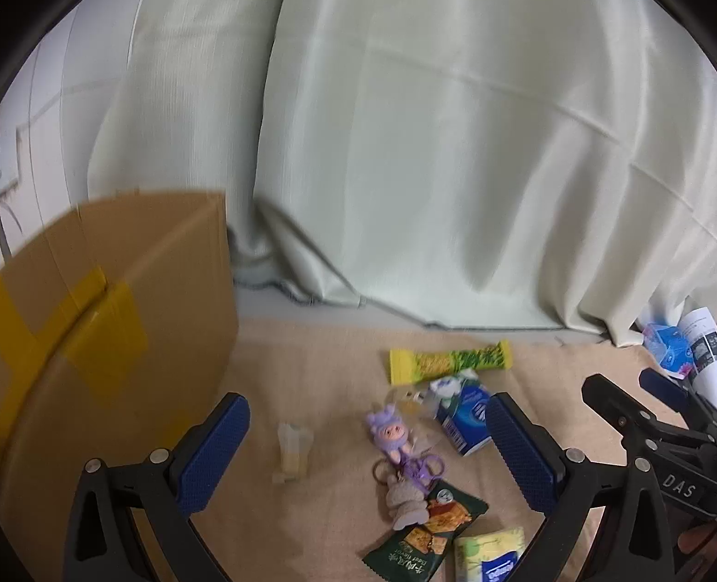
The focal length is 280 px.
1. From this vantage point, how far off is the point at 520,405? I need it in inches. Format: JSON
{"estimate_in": 9.7}
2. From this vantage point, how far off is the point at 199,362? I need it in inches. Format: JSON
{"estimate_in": 7.6}
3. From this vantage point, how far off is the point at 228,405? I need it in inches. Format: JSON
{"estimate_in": 3.5}
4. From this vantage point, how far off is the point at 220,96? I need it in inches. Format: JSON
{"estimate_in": 6.9}
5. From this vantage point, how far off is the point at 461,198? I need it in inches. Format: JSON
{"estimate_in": 12.0}
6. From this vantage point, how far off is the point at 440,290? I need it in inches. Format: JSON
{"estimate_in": 14.6}
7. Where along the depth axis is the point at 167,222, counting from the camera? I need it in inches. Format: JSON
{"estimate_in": 8.8}
